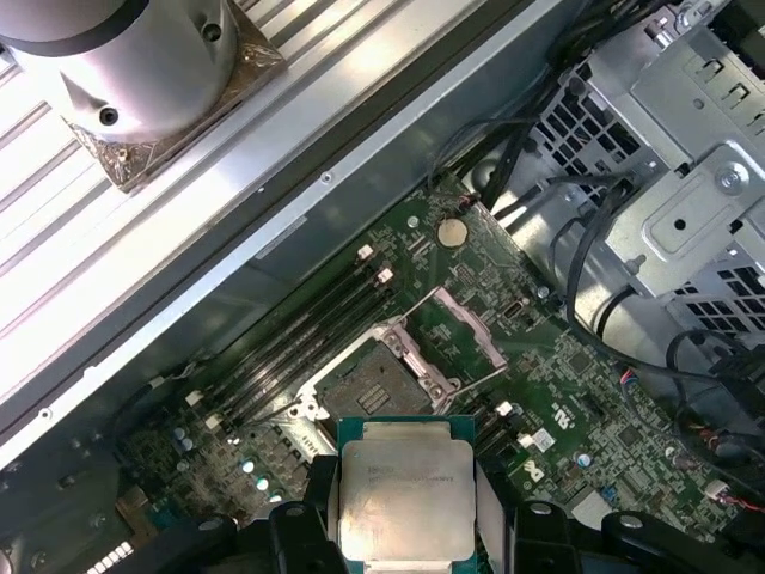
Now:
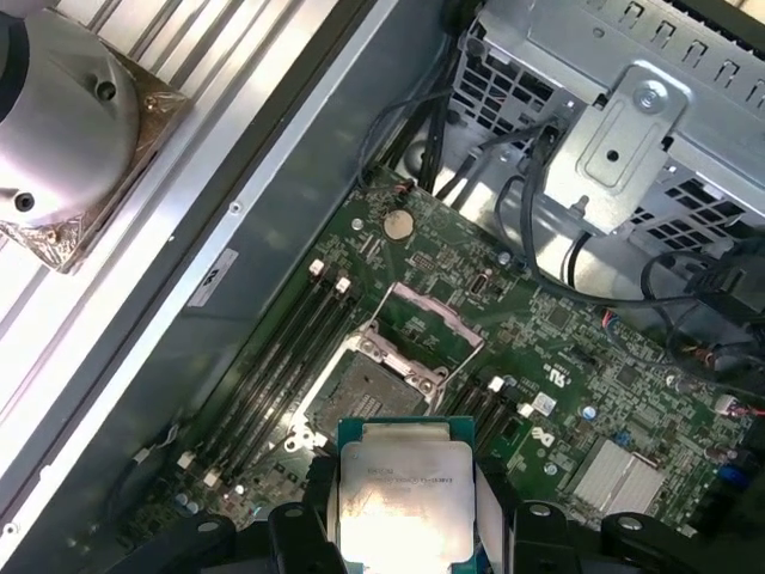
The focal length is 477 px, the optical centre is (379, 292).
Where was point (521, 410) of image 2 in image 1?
[521, 440]
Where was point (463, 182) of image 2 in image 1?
[522, 209]
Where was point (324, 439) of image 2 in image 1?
[327, 415]
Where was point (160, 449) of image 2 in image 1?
[175, 380]
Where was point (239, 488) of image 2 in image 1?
[235, 438]
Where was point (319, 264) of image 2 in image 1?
[368, 250]
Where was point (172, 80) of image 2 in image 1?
[273, 38]
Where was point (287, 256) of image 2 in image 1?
[339, 234]
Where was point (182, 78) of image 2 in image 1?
[282, 39]
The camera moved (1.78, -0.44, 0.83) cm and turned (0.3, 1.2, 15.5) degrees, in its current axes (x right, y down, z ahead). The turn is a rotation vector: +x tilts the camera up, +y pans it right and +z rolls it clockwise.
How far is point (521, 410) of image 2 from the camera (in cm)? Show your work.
In image 1: (521, 440)
Lens distortion: small
Without the rotation = (521, 440) rotated by (-0.3, -1.2, -15.5) degrees = (545, 400)
Shift in x = 545 - 521 = 24 px
Pixels from centre = 545 - 379 = 166 px
Depth = (focal length × move right - pixels from centre × move ahead) / shift = (477 × 1.78 - 166 × 0.83) / 24 = (849.06 - 137.78) / 24 = 711.28 / 24 = 29.6 cm
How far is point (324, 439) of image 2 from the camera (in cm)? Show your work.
In image 1: (327, 415)
Lens distortion: small
Without the rotation = (327, 415) rotated by (-0.3, -1.2, -15.5) degrees = (352, 429)
Shift in x = 352 - 324 = 28 px
Pixels from centre = 352 - 379 = -27 px
Depth = (focal length × move right - pixels from centre × move ahead) / shift = (477 × 1.78 - (-27) × 0.83) / 28 = (849.06 - (-22.41)) / 28 = 871.47 / 28 = 31.1 cm
